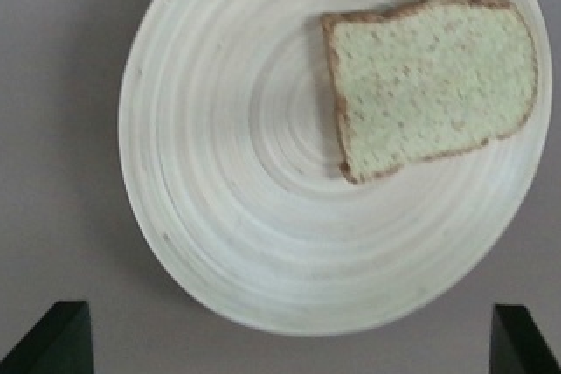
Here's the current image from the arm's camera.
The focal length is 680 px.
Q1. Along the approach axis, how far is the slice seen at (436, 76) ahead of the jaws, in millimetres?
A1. 300 mm

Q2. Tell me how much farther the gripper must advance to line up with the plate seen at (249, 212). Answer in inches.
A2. 11.2 in

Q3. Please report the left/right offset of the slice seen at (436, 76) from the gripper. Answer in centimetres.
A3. right 7.9 cm

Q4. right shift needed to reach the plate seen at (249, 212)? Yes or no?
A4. no

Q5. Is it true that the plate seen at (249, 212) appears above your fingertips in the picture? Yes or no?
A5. yes

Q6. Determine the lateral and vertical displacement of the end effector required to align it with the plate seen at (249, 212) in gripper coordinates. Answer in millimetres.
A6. left 47 mm and down 45 mm

